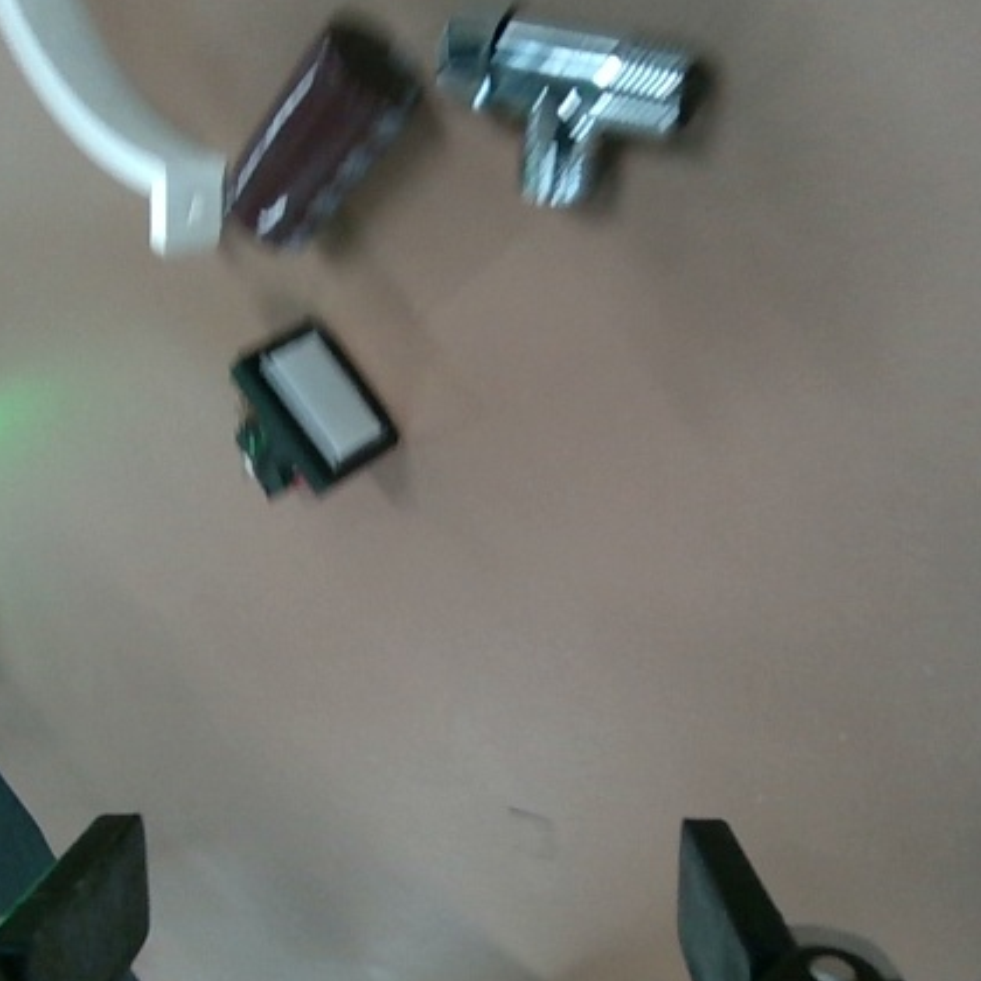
Please estimate how far the white curved clip near x=138, y=148 lies ahead of the gripper tips along its pointing axis. (Unit: m)
0.133m
State whether the white curved clip near x=138, y=148 appears left or right of the gripper.
left
In the wrist-mounted camera's frame, is an up or a down shift needed to point at the white curved clip near x=138, y=148?
up
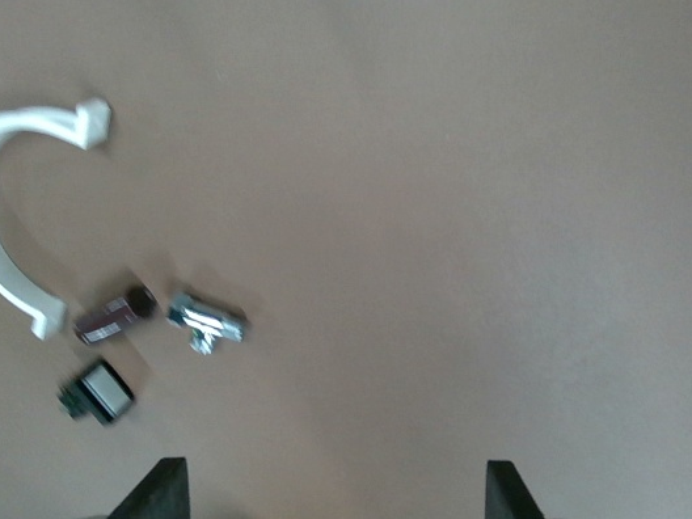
Please estimate how far the white curved clip near x=83, y=127 lies ahead of the gripper tips along its pointing axis. (Unit: m)
0.182m
State whether the white curved clip near x=83, y=127 appears left or right of the gripper.
left
In the wrist-mounted camera's frame, is an up or a down shift needed to point at the white curved clip near x=83, y=127?
up
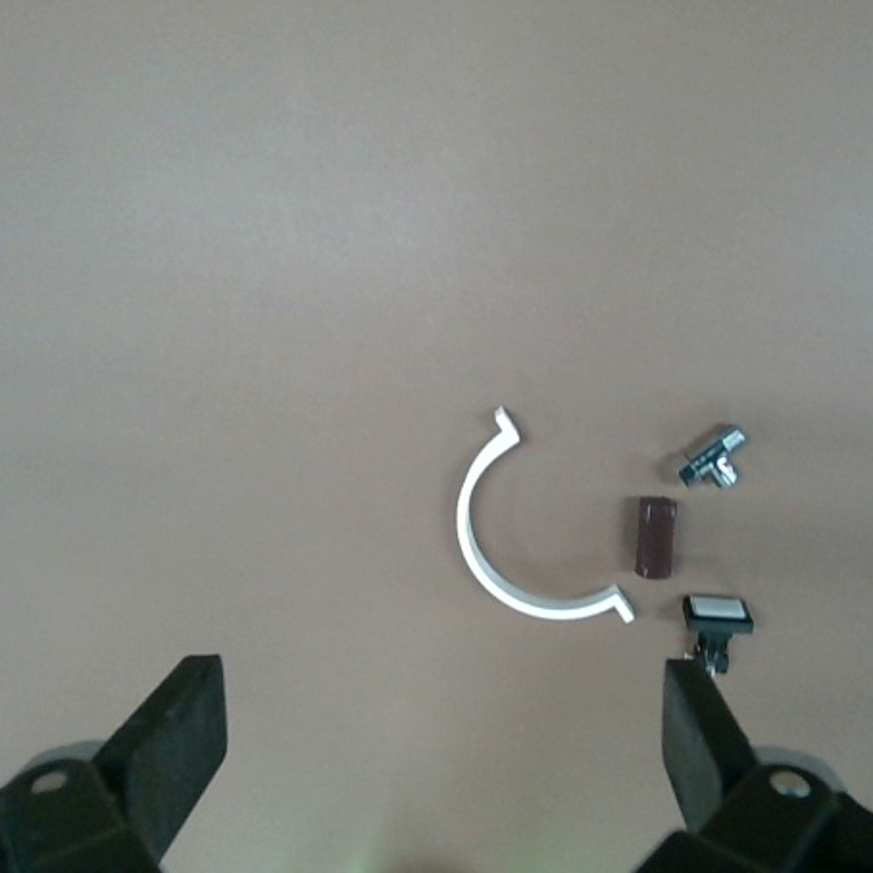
Please estimate how far the white curved clip near x=516, y=598 lies ahead of the gripper tips along its pointing axis. (Unit: m)
0.432m
State whether the white curved clip near x=516, y=598 appears left or right of the gripper.
right
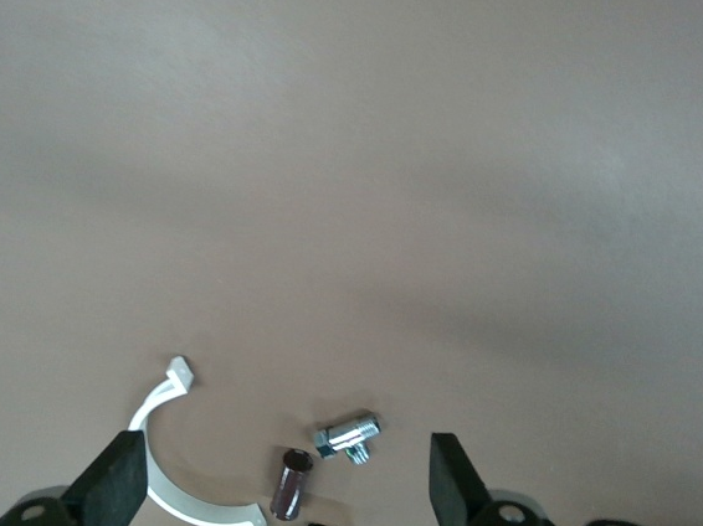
Please estimate how far the dark brown cylinder near x=285, y=505 lies ahead of the gripper tips along its pointing axis. (Unit: m)
0.266m
State whether the dark brown cylinder near x=285, y=505 appears left or right of the gripper.
left
